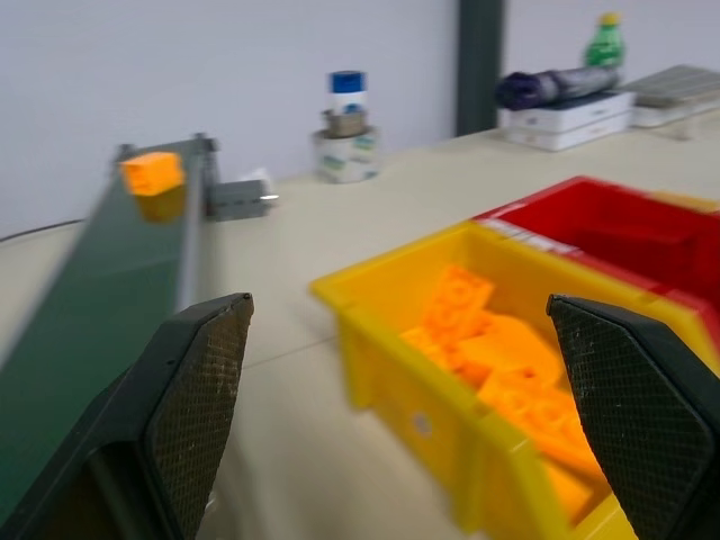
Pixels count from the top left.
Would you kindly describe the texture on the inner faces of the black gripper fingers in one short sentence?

They have a fine, mesh-like grid texture.

is the spot at <343, 163> more distant from the lens than the block at pixel <153, 181>

Yes.

For the log: distance between the spot at <343, 163> and the block at pixel <153, 181>?

24.6 cm.

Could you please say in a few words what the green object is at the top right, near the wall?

A green bottle with a yellow cap

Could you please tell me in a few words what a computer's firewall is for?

Blocking unwanted network traffic

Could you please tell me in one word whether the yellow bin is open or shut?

Open

